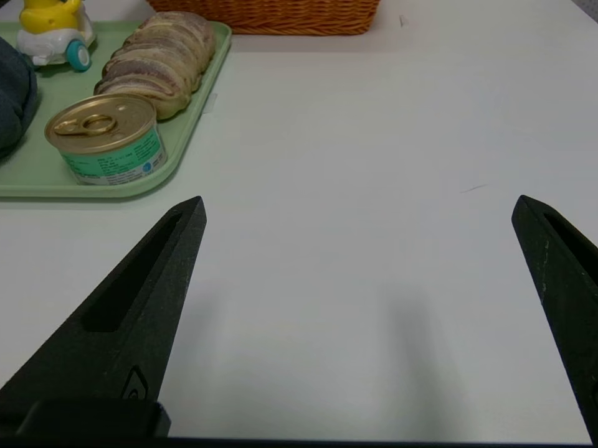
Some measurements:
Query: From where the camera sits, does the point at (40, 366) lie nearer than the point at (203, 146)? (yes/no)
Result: Yes.
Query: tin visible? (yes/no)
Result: Yes.
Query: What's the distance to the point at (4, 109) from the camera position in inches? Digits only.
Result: 11.4
